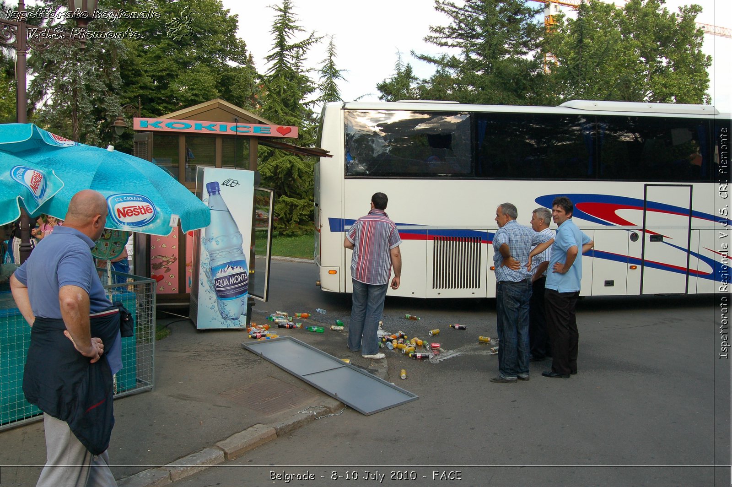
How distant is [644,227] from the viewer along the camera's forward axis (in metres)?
10.0

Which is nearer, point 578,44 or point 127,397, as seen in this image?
point 127,397

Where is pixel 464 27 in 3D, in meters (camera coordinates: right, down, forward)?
(5.45, -11.98, 28.88)

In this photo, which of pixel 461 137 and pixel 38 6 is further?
pixel 38 6

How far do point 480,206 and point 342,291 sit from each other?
9.77 feet

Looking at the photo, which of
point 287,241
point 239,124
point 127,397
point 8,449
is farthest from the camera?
point 287,241

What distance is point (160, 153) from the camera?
26.8ft

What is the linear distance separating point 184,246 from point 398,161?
3973 millimetres

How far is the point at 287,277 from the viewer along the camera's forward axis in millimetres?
13797

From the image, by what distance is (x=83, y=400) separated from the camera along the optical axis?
291cm

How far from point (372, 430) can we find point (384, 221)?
283 cm

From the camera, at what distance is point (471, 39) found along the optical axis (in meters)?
28.1

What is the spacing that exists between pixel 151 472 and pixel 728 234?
1123cm

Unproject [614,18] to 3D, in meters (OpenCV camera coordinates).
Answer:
(18.70, -16.91, 39.16)

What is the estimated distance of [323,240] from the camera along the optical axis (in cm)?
952

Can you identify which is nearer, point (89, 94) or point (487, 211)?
point (487, 211)

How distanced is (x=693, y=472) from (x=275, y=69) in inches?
943

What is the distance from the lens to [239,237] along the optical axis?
24.9ft

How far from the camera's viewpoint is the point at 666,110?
10.2 meters

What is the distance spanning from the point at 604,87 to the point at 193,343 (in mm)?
25822

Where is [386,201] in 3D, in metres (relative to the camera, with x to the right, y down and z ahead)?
(0.27, -0.55, 6.86)

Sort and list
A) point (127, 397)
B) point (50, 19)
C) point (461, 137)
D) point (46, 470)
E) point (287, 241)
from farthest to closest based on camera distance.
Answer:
1. point (287, 241)
2. point (50, 19)
3. point (461, 137)
4. point (127, 397)
5. point (46, 470)

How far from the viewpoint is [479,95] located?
2300 centimetres
